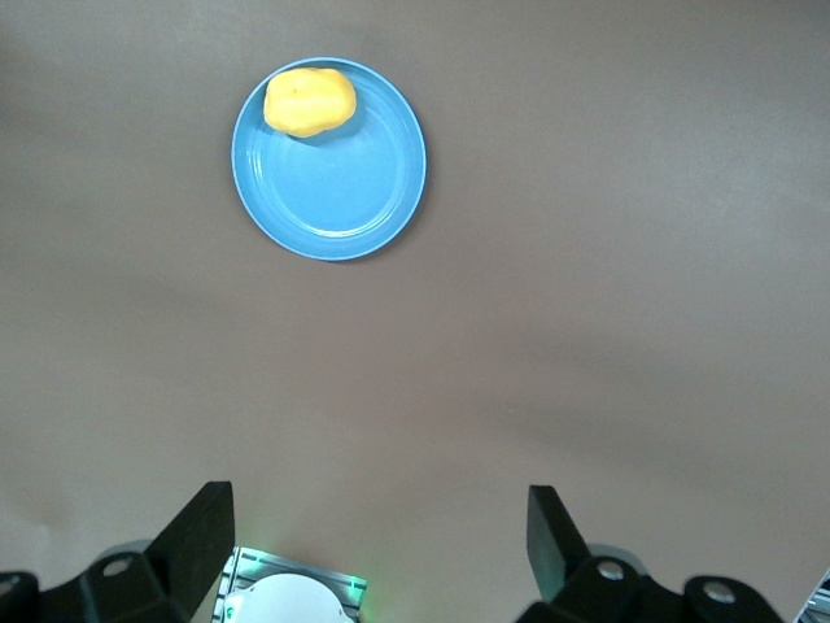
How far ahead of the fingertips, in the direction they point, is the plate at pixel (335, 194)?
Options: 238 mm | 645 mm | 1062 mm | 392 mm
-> 392 mm
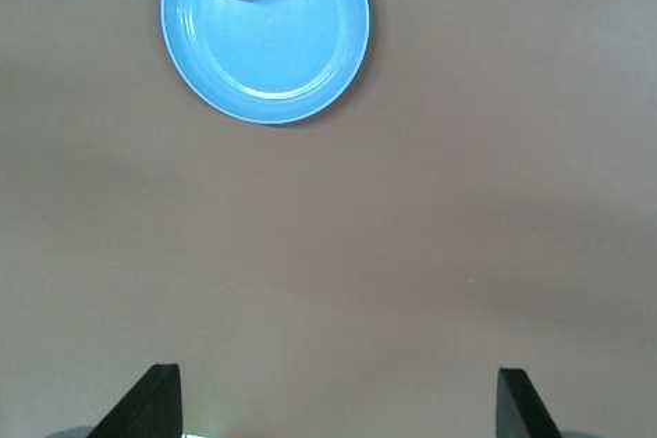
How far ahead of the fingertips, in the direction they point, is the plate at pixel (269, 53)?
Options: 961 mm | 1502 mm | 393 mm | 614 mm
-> 393 mm
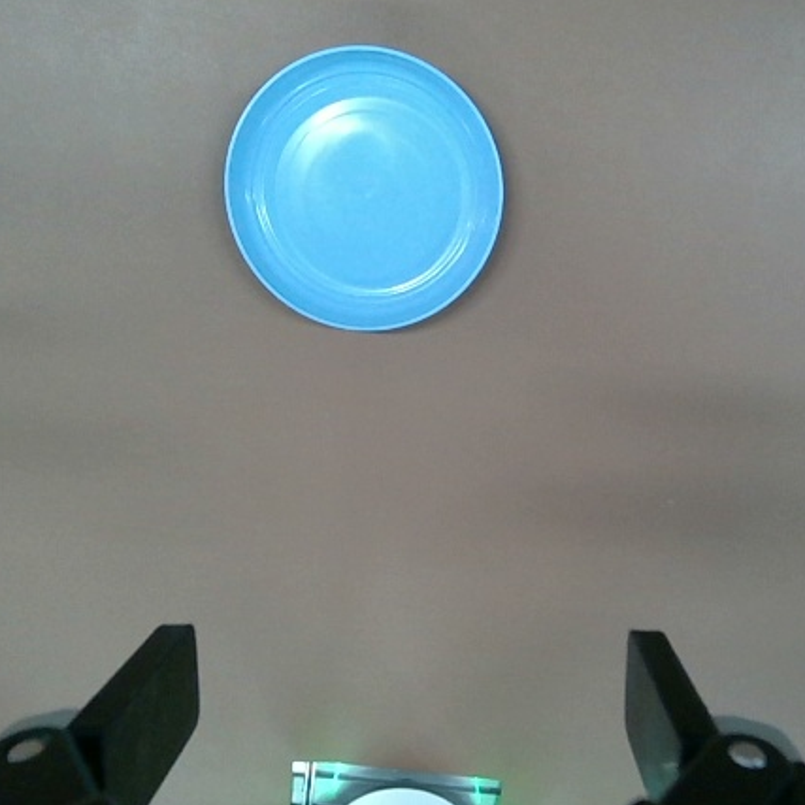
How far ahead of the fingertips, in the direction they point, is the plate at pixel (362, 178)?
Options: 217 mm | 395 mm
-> 395 mm
